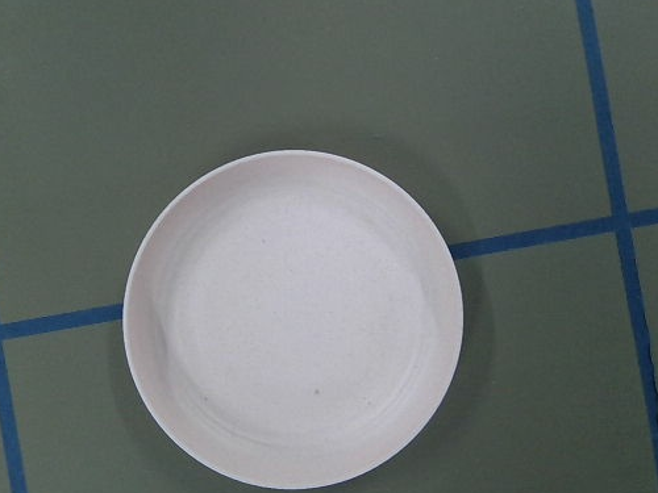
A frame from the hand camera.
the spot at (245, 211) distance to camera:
38.1 centimeters
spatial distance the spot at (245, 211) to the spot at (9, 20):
19.6 centimeters
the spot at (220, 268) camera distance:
38.3 centimeters
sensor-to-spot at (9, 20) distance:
38.7 centimeters
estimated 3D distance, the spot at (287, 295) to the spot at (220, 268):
4.6 centimeters
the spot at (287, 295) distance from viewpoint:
38.4 centimeters
